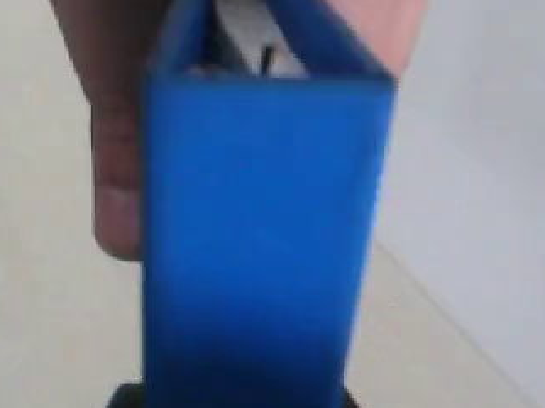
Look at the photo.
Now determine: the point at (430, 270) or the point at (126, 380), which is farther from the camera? the point at (430, 270)
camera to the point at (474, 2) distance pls 61.8 cm
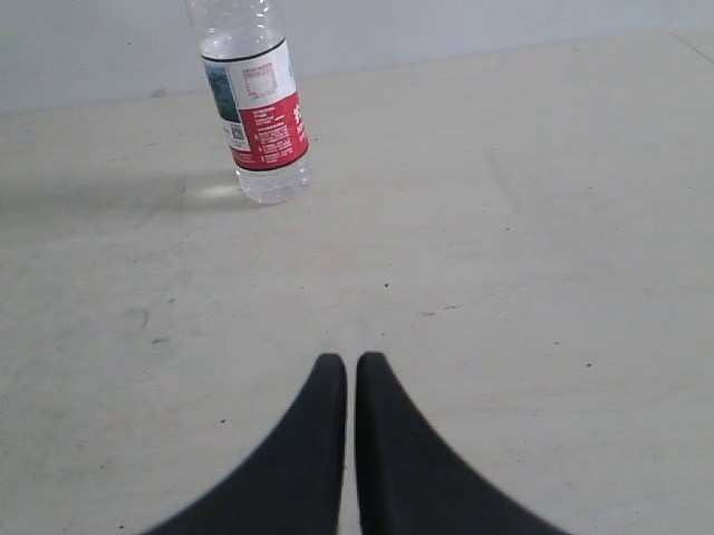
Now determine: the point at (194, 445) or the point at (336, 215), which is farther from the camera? the point at (336, 215)
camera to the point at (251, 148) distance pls 39.9 cm
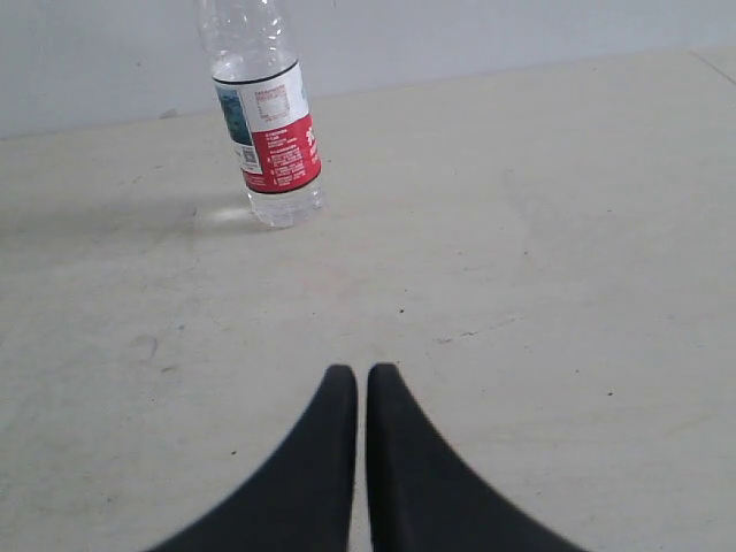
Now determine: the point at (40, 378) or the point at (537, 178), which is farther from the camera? the point at (537, 178)
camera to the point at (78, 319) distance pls 39.8 cm
